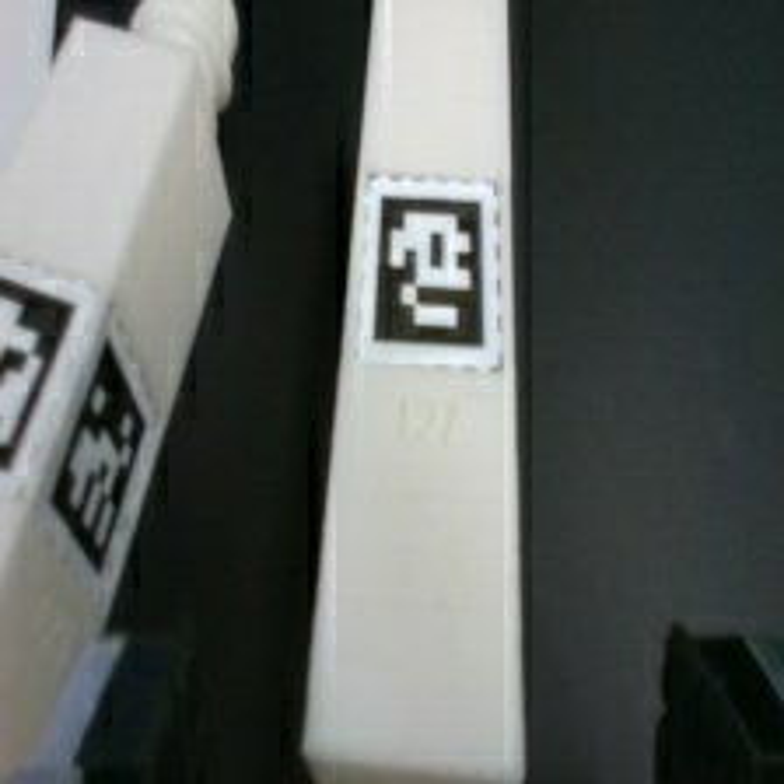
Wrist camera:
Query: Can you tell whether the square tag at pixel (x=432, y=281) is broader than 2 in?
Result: Nope.
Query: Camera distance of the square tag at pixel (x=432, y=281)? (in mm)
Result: 104 mm.
